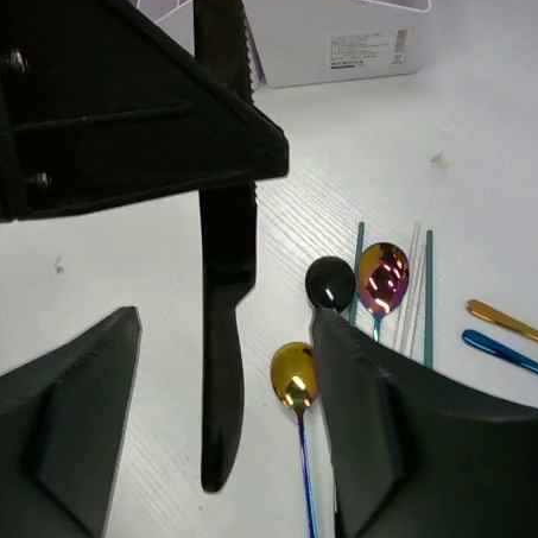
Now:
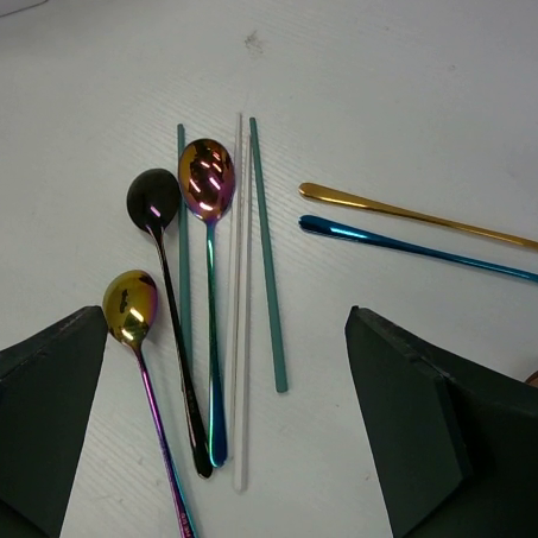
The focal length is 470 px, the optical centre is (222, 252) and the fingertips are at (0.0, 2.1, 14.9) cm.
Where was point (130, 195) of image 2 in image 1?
[308, 275]
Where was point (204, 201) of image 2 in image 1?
[380, 298]
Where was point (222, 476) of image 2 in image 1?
out of view
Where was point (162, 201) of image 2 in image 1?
[337, 287]
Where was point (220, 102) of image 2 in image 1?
[401, 210]
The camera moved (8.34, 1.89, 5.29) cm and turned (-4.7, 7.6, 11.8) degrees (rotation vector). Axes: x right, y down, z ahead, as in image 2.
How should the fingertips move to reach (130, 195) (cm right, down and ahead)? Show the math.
Same point in image 1: (308, 275)
Lens distortion: small
Without the rotation = (308, 275) rotated by (4.7, -7.6, -11.8) degrees = (244, 225)
Disparity in x = 244 - 130 = 114 px
Pixels from centre = 244 - 222 = 22 px
Depth = (focal length × move right - pixels from centre × move ahead) / disparity = (470 × 8.34 - 22 × 5.29) / 114 = (3919.8 - 116.38) / 114 = 3803.42 / 114 = 33.4 cm
Right of the camera = (x - centre x) × depth / focal length = (130 - 222) × 33.4 / 470 = -6.5 cm
Down from the camera = (y - centre y) × depth / focal length = (195 - 252) × 33.4 / 470 = -4.1 cm
From the fingertips = (right, down, depth) - fingertips = (-6.5, -4.1, 33.4) - (0.0, 2.1, 14.9) = (-6.5, -6.2, 18.5) cm
Between the fingers? no
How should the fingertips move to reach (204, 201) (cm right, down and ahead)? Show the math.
Same point in image 1: (380, 298)
Lens distortion: small
Without the rotation = (380, 298) rotated by (4.7, -7.6, -11.8) degrees = (315, 233)
Disparity in x = 315 - 204 = 111 px
Pixels from centre = 315 - 222 = 93 px
Depth = (focal length × move right - pixels from centre × move ahead) / disparity = (470 × 8.34 - 93 × 5.29) / 111 = (3919.8 - 491.97) / 111 = 3427.83 / 111 = 30.9 cm
Right of the camera = (x - centre x) × depth / focal length = (204 - 222) × 30.9 / 470 = -1.2 cm
Down from the camera = (y - centre y) × depth / focal length = (201 - 252) × 30.9 / 470 = -3.4 cm
From the fingertips = (right, down, depth) - fingertips = (-1.2, -3.4, 30.9) - (0.0, 2.1, 14.9) = (-1.2, -5.5, 16.0) cm
Between the fingers? no
